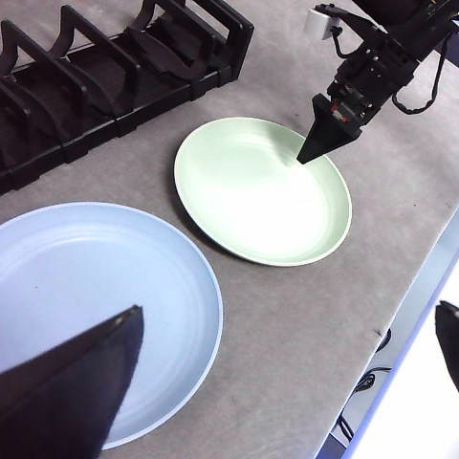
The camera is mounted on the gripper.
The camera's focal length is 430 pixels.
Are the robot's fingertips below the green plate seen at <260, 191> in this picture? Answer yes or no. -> Yes.
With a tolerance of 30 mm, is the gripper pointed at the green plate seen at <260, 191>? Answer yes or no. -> No.
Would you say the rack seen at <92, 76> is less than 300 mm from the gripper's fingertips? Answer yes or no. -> No.
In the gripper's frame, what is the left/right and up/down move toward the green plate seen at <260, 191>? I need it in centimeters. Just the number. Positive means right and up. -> (-3.4, -5.8)
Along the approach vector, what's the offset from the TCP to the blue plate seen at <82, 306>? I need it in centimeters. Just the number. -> 19.2
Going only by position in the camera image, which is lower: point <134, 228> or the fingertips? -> The fingertips.
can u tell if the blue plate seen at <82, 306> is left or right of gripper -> left
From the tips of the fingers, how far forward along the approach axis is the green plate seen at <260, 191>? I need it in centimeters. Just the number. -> 35.7
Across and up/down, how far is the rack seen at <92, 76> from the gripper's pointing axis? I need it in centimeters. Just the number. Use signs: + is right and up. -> (-21.6, 6.2)
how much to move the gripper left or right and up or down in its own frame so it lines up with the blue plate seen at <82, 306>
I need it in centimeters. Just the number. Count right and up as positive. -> (-16.7, -10.9)
